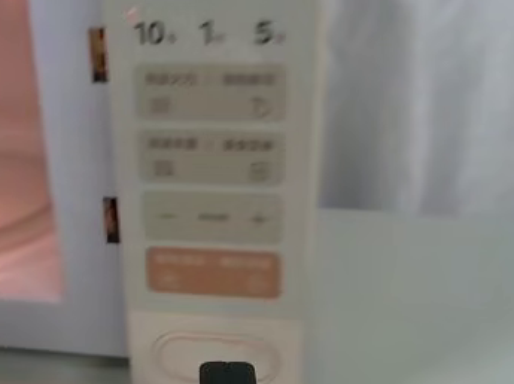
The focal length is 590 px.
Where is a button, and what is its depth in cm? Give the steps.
Position in the image: (189, 216)
Edge pixels: (143, 215), (281, 219)
Span in pixels = √((281 - 143)² + (219 - 215)²) = 138 px
Real span ≈ 5.8 cm
Depth = focal length × real span / span in pixels = 590 × 5.8 / 138 = 24.8 cm
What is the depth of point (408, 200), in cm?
56.8
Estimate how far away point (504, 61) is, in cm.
50.8
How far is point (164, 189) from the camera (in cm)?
24.1
